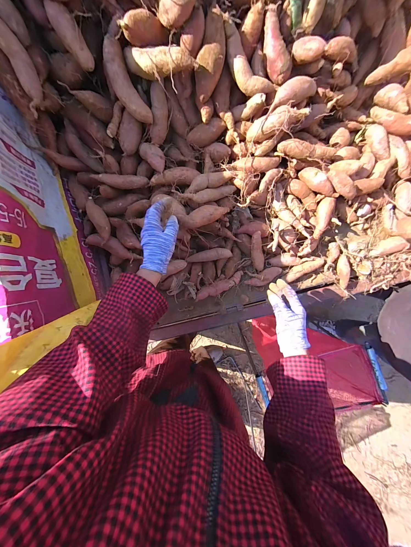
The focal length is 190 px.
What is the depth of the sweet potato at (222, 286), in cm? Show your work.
Edge pixels: (195, 298), (241, 275)
Actual size ≈ 15.0 cm
Size in the image = √((241 − 195)² + (298 − 275)²) = 51 px
Distance from the camera = focal length × actual size ÷ size in the image = 190 × 15.0 ÷ 51 = 55.9 cm
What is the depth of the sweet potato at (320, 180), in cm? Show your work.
Edge pixels: (305, 167), (336, 196)
Actual size ≈ 10.7 cm
Size in the image = √((336 − 305)² + (196 − 167)²) = 42 px
Distance from the camera = focal length × actual size ÷ size in the image = 190 × 10.7 ÷ 42 = 48.4 cm
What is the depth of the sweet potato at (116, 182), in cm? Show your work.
Edge pixels: (90, 177), (149, 180)
Actual size ≈ 15.1 cm
Size in the image = √((149 − 90)² + (180 − 177)²) = 59 px
Distance from the camera = focal length × actual size ÷ size in the image = 190 × 15.1 ÷ 59 = 48.6 cm
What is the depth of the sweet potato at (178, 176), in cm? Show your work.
Edge pixels: (153, 176), (198, 175)
Actual size ≈ 11.8 cm
Size in the image = √((198 − 153)² + (176 − 175)²) = 45 px
Distance from the camera = focal length × actual size ÷ size in the image = 190 × 11.8 ÷ 45 = 49.8 cm
